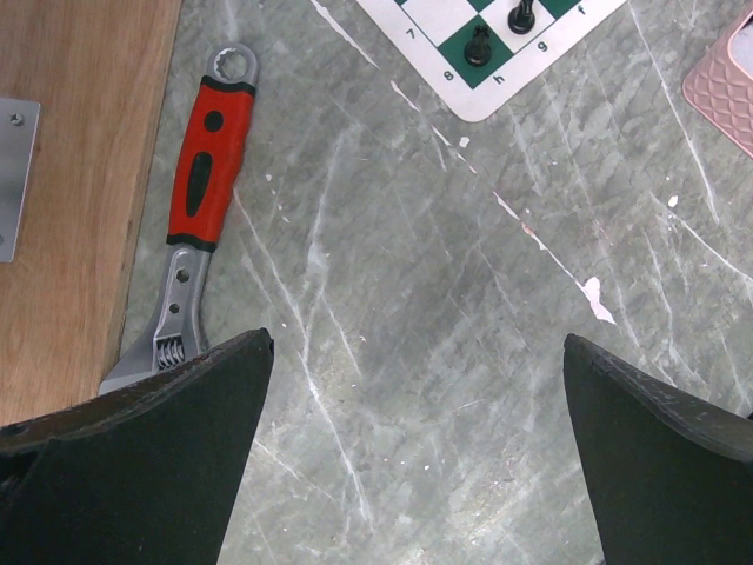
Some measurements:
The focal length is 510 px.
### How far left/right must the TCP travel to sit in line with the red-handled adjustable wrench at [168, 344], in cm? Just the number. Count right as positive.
-15.7

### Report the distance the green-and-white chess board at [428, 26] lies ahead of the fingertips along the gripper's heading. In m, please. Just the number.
0.264

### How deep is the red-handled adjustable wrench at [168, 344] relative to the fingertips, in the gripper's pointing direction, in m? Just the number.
0.084

